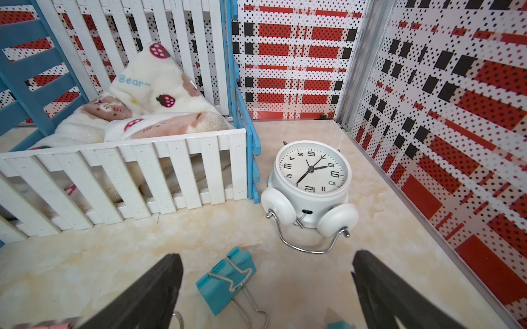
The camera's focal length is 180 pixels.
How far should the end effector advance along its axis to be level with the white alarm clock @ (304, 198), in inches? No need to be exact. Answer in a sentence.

Ignoring sideways offset, the white alarm clock @ (304, 198) is ahead of the fingertips along the gripper's pointing direction by 4 inches.

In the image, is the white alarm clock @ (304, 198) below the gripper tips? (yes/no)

No.

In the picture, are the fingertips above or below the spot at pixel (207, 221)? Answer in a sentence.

The fingertips appear below the spot at pixel (207, 221) in the picture.

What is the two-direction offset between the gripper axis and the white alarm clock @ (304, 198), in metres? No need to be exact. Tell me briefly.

Move 0.04 metres right and 0.04 metres down.

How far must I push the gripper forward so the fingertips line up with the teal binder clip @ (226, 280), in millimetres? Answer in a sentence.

To be level with the teal binder clip @ (226, 280), the gripper must still advance 41 millimetres.

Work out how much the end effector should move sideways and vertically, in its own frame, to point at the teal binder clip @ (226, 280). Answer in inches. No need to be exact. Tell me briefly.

Move the gripper 1 inch left and 3 inches down.

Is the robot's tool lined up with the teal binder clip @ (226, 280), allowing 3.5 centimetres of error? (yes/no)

No

